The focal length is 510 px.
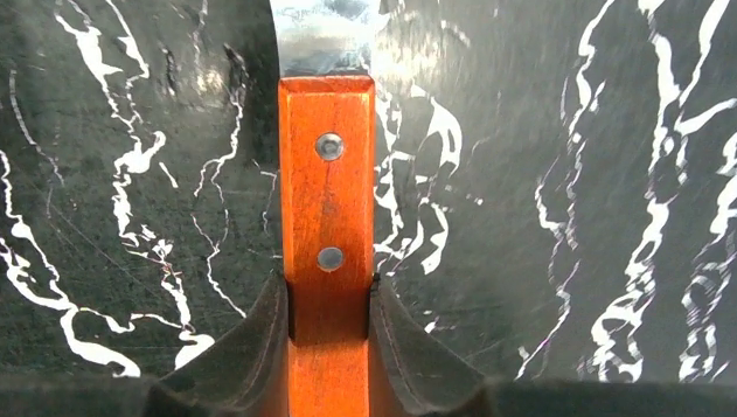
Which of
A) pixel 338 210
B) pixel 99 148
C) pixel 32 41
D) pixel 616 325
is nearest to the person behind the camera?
pixel 338 210

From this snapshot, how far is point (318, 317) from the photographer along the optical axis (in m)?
0.137

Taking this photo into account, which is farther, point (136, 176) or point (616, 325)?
point (616, 325)

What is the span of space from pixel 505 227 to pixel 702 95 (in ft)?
0.301

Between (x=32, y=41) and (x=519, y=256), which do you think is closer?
(x=32, y=41)

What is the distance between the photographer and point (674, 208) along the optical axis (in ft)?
0.778

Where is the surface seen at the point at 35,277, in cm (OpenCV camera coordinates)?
(-13.8, 2.9, 20.0)

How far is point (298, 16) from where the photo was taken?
4.49 inches

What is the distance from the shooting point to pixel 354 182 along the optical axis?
124 mm

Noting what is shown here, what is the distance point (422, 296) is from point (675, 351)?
0.536 ft

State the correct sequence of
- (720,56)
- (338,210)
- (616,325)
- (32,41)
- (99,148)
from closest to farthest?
1. (338,210)
2. (32,41)
3. (99,148)
4. (720,56)
5. (616,325)

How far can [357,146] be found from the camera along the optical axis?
12.1 cm

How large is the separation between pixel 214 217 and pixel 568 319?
185 millimetres

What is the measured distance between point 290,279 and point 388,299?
0.090ft

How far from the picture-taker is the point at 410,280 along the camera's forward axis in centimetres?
23.4

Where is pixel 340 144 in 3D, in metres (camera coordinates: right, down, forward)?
(-0.007, -0.015, 0.120)

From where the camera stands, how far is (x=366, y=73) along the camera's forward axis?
4.83 inches

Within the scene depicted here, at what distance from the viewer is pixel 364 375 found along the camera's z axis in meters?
0.146

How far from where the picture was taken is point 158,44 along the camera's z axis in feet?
0.537

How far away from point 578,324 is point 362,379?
0.165 meters

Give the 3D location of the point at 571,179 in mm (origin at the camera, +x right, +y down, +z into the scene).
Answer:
(86, -12, 220)

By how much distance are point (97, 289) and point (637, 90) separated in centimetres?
23.4

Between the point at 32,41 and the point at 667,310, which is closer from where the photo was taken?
the point at 32,41
